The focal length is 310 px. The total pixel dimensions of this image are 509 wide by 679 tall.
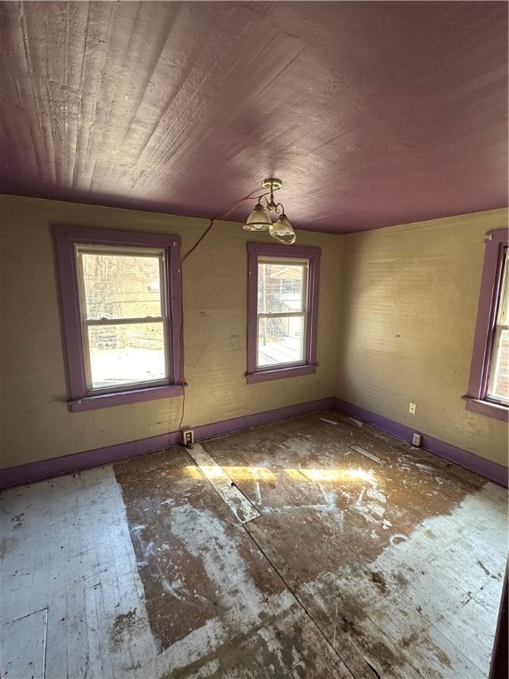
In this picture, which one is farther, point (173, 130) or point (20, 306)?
point (20, 306)

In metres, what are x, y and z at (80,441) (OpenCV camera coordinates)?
(-1.54, 0.90, 2.78)

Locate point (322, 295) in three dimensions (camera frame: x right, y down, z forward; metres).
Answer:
(0.86, -0.55, 3.95)

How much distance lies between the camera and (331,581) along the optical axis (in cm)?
175

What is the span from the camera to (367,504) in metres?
2.37

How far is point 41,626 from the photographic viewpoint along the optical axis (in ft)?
4.97

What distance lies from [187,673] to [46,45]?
2.29 m

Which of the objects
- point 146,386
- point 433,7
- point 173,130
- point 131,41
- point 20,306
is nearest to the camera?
point 433,7

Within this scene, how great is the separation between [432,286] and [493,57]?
2.40 meters

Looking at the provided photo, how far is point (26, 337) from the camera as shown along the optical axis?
2.48 meters

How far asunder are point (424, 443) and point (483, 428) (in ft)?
1.92

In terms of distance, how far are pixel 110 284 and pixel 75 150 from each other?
138 cm

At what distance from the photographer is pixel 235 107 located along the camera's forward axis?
1.13 metres

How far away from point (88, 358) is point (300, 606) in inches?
93.8

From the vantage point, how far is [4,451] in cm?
249

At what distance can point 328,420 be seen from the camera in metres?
3.83

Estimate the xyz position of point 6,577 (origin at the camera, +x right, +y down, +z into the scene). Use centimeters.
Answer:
(-139, 134, 176)

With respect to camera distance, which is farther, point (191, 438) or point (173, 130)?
point (191, 438)

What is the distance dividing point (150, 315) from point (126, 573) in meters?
1.98

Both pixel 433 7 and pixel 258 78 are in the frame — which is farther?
pixel 258 78

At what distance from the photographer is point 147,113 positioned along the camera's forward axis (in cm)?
119

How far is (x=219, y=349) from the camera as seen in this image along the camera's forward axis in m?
3.34

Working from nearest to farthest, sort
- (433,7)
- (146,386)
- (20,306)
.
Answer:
(433,7) < (20,306) < (146,386)
